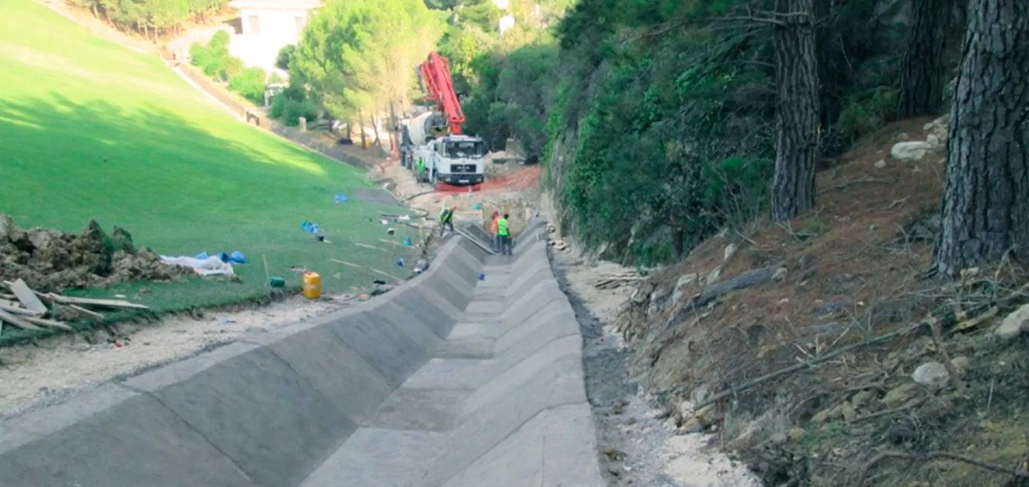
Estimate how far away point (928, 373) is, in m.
6.496
